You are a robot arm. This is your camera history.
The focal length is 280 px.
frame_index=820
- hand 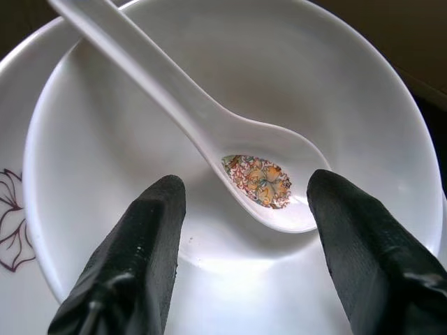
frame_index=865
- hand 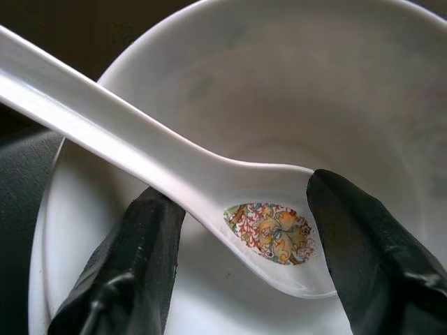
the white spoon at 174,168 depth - 9 centimeters
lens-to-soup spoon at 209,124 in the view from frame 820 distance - 13 centimeters
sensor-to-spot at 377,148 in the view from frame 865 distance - 12 centimeters
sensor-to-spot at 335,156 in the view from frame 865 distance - 13 centimeters
